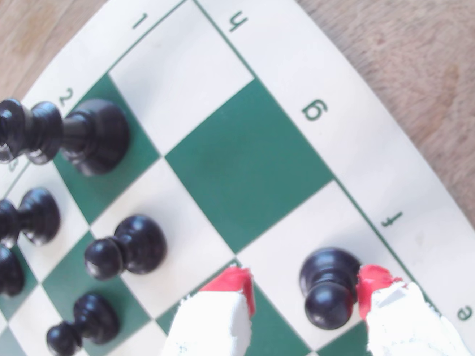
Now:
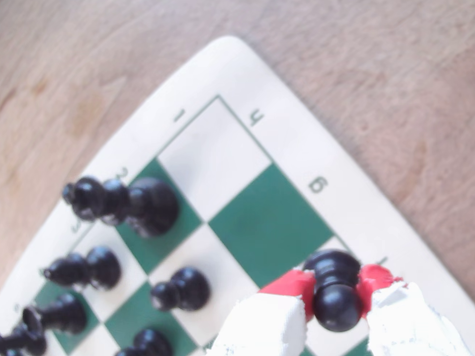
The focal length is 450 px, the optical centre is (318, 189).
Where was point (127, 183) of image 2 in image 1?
[69, 108]
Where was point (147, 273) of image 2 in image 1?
[90, 222]
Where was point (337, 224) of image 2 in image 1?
[338, 163]
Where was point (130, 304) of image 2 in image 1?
[71, 261]
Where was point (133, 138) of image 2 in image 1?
[83, 51]
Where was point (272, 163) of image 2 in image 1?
[255, 79]
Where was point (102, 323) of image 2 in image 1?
[40, 284]
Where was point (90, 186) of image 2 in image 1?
[10, 114]
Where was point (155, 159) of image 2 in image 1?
[106, 76]
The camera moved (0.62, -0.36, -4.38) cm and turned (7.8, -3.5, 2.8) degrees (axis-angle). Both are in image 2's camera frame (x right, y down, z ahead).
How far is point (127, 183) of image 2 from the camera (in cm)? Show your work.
Match in image 1: (69, 108)
Lens distortion: too large to triangulate
Depth: about 18.1 cm
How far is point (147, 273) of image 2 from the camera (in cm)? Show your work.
Match in image 1: (90, 222)
Lens distortion: too large to triangulate
Depth: about 17.6 cm
